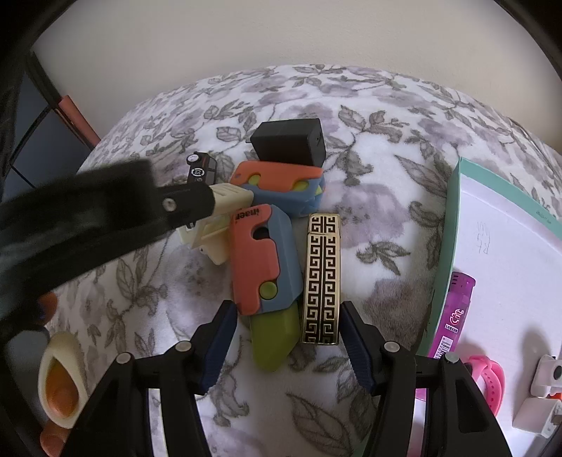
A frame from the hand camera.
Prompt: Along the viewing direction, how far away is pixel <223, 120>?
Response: 0.245 metres

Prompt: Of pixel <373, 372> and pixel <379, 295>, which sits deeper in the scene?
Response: pixel <379, 295>

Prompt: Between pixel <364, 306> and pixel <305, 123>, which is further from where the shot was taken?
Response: pixel <305, 123>

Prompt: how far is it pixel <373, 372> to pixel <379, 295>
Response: 0.066 metres

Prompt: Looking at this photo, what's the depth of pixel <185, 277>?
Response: 0.157 metres

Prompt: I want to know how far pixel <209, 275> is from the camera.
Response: 0.153 metres

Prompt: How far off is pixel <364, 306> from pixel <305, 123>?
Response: 0.134 metres

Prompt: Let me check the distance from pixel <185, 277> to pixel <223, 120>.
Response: 0.212 metres

